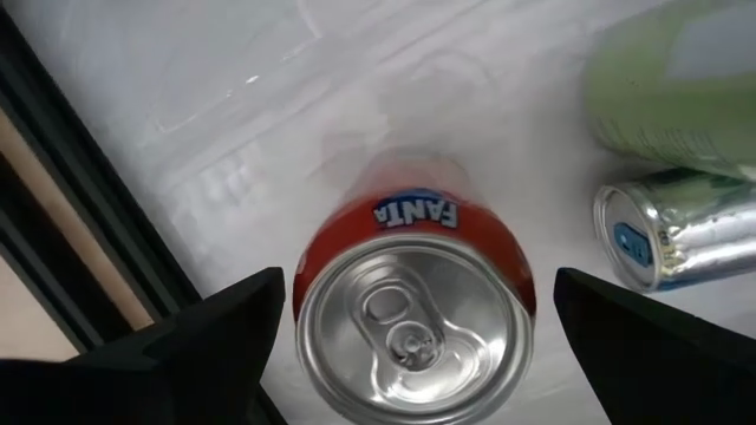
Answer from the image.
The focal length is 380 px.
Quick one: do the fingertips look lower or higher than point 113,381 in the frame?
The fingertips are higher in the frame.

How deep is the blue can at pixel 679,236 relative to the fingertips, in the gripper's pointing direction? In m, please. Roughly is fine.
About 0.05 m along the axis.

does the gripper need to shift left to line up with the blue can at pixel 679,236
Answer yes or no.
No

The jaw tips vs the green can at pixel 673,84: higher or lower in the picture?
In the picture, the jaw tips appear lower than the green can at pixel 673,84.

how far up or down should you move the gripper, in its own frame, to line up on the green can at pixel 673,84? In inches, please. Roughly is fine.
It's 2 in up.

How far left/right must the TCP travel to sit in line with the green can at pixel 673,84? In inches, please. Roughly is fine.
About 3 in to the right.

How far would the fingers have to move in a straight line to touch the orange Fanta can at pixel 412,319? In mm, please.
20 mm, roughly.

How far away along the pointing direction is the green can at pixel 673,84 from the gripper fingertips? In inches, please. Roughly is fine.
Approximately 1 in.

